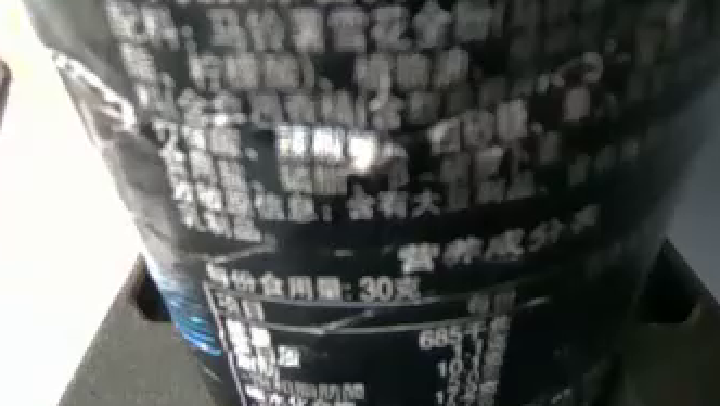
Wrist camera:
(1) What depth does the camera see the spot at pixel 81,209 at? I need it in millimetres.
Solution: around 456 mm
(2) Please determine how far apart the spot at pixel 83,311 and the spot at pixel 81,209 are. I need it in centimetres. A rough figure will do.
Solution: around 8 cm
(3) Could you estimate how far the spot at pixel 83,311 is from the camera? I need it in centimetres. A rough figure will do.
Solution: around 41 cm
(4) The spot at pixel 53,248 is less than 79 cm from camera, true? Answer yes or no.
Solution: yes
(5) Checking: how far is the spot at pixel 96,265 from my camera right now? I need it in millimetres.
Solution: around 431 mm
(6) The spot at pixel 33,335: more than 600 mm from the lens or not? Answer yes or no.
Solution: no
